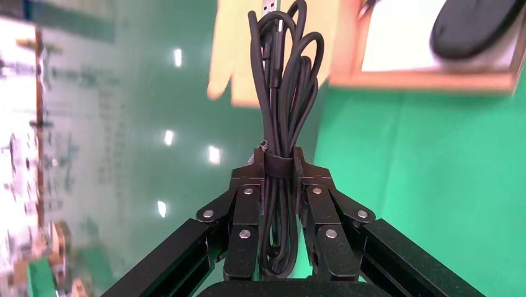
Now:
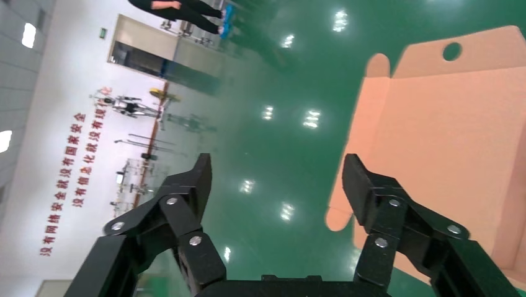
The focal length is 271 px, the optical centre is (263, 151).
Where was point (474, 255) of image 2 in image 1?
on the gripper
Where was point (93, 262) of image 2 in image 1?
on the gripper
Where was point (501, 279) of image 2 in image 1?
on the gripper
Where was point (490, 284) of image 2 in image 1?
on the gripper
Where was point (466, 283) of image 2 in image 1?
on the gripper
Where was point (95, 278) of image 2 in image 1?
on the gripper
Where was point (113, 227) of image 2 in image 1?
on the gripper
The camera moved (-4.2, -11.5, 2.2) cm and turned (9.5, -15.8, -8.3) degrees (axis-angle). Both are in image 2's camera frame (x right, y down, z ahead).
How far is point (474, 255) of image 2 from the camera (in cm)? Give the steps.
In image 1: it moves with the camera, so can't triangulate
Depth by eye ≈ 8.7 cm
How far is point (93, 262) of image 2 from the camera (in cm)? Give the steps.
In image 1: it moves with the camera, so can't triangulate
Depth by eye ≈ 8.3 cm
